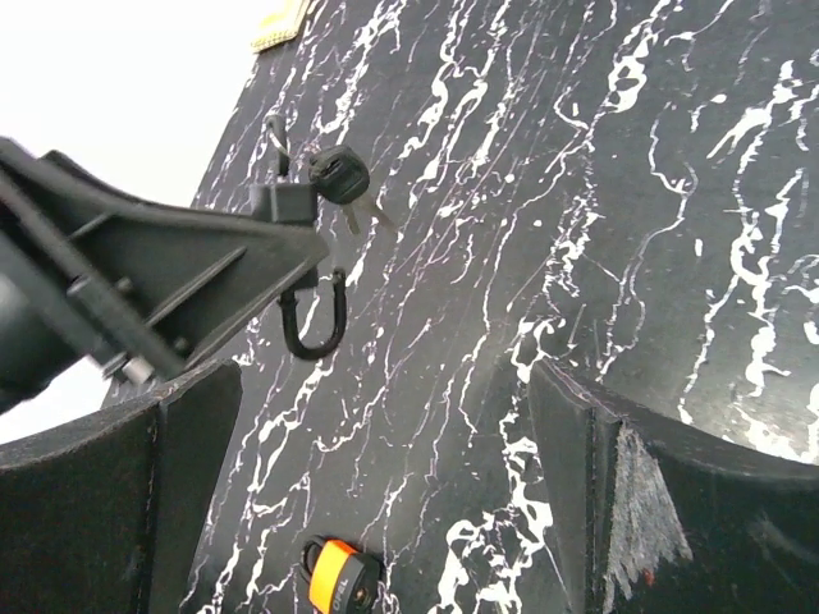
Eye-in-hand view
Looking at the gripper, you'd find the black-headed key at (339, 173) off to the left in this shot.
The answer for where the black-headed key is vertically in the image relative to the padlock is up.
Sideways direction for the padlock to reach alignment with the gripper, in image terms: right.
